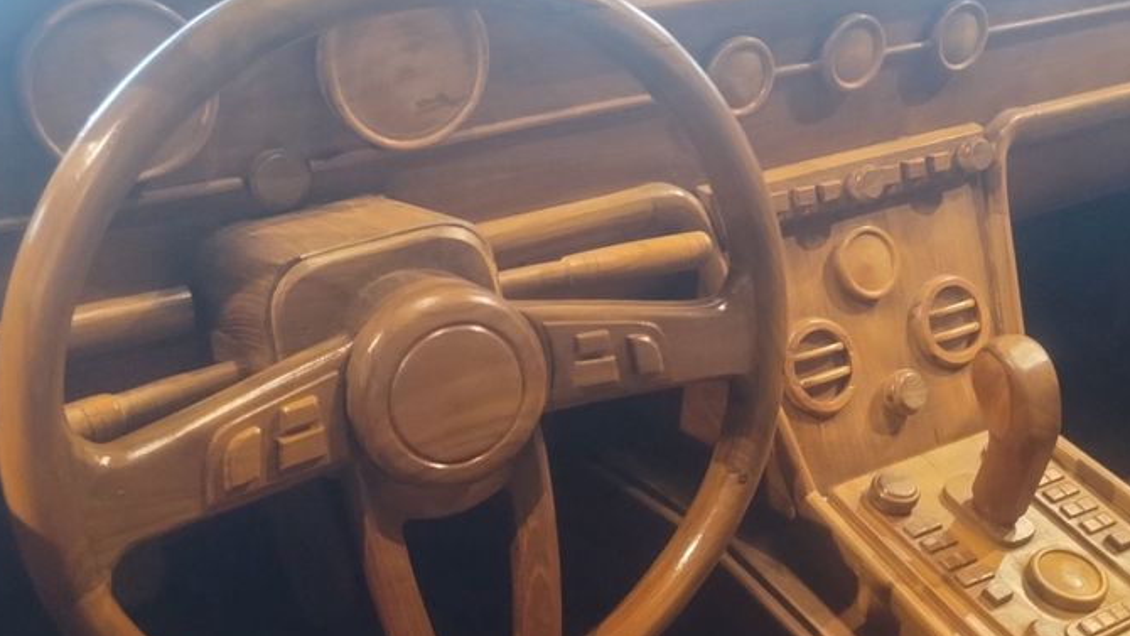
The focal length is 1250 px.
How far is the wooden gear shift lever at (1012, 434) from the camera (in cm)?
93.4
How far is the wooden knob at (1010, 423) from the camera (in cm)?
93.4
